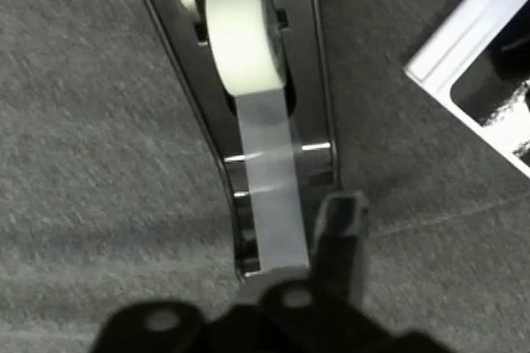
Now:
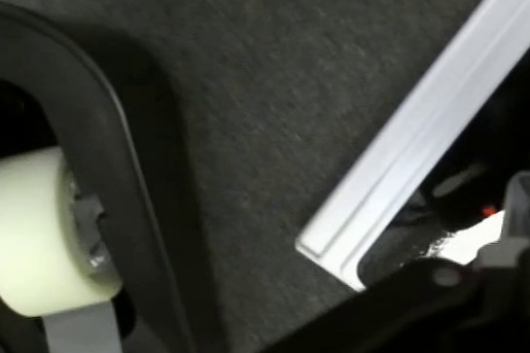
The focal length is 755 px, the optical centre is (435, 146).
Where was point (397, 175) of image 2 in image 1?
[482, 26]
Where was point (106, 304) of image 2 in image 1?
[281, 90]
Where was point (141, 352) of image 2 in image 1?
[299, 128]
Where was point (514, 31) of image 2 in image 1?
out of view
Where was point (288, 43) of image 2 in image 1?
out of view
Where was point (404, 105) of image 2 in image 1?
out of view
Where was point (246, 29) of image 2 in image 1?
out of view
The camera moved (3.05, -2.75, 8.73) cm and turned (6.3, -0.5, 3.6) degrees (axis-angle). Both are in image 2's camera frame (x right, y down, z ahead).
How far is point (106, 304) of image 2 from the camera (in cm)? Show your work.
In image 1: (281, 90)
Lens distortion: small
Without the rotation = (281, 90) rotated by (-6.3, 0.5, -3.6) degrees = (287, 183)
Disparity in x = 287 - 106 = 181 px
Pixels from centre = 287 - 435 = -148 px
Depth = (focal length * move right - pixels from centre * move ahead) / disparity = (755 * 3.05 - (-148) * 8.73) / 181 = (2302.75 - (-1292.04)) / 181 = 3594.79 / 181 = 19.9 cm
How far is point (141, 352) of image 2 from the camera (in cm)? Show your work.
In image 1: (299, 128)
Lens distortion: small
Without the rotation = (299, 128) rotated by (-6.3, 0.5, -3.6) degrees = (307, 220)
Disparity in x = 307 - 141 = 166 px
Pixels from centre = 307 - 435 = -128 px
Depth = (focal length * move right - pixels from centre * move ahead) / disparity = (755 * 3.05 - (-128) * 8.73) / 166 = (2302.75 - (-1117.44)) / 166 = 3420.19 / 166 = 20.6 cm
